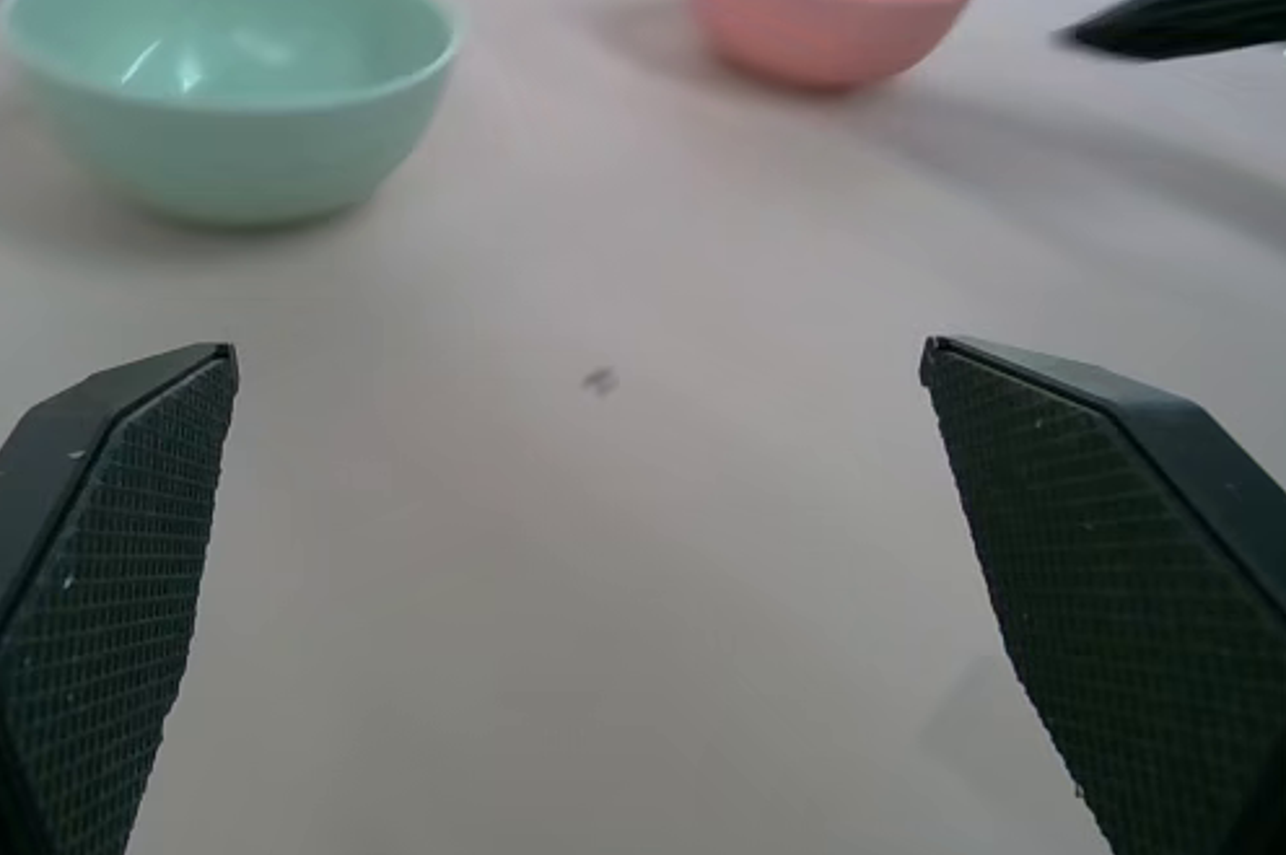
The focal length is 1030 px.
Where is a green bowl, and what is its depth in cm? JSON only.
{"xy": [229, 79], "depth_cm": 36.6}
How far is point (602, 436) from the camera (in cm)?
25.2
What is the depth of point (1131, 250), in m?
0.370
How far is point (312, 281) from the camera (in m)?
0.293
